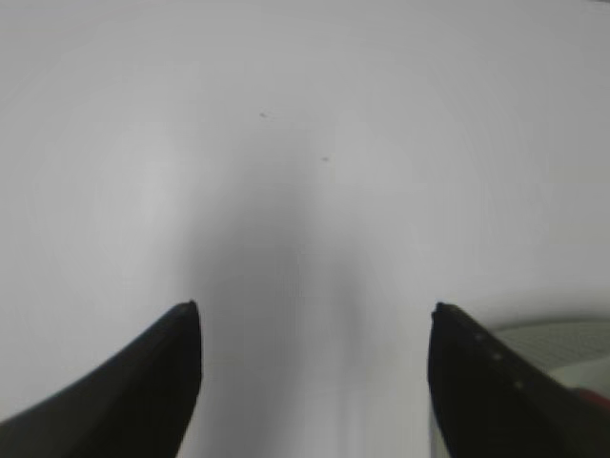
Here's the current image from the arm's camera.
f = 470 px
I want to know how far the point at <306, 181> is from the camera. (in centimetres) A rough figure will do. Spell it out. Thirty centimetres
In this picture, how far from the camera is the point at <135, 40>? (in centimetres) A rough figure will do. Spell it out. Twenty-seven centimetres
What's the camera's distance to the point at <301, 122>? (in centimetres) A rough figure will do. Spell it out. Thirty centimetres
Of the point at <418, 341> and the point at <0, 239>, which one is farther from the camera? The point at <418, 341>
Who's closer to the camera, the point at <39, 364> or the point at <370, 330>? The point at <39, 364>
